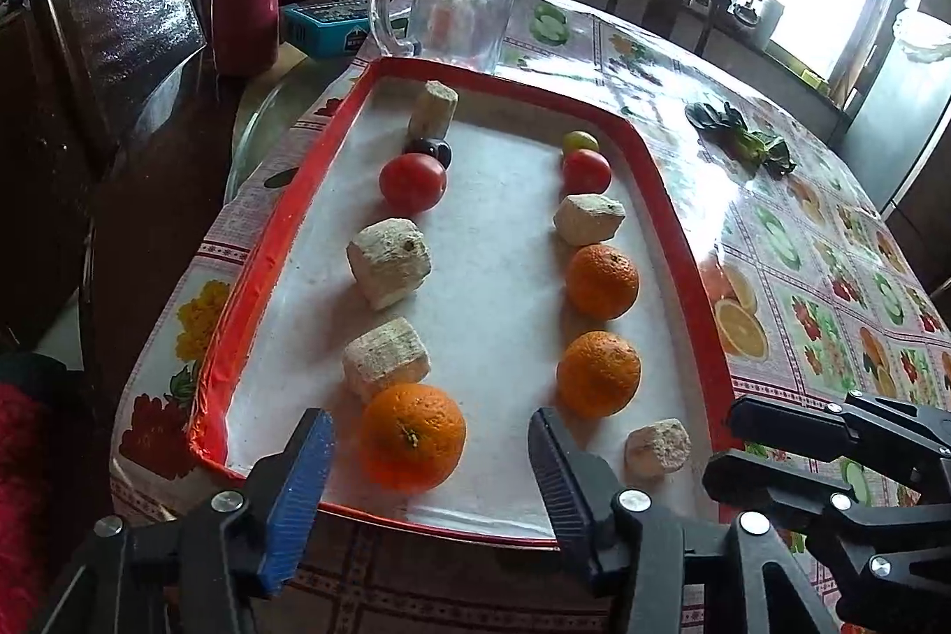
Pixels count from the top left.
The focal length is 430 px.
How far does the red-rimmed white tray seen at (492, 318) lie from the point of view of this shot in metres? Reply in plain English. That's 0.191 m.
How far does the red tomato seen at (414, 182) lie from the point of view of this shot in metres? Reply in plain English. That's 0.207 m.
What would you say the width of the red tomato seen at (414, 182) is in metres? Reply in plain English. I'd say 0.034 m.
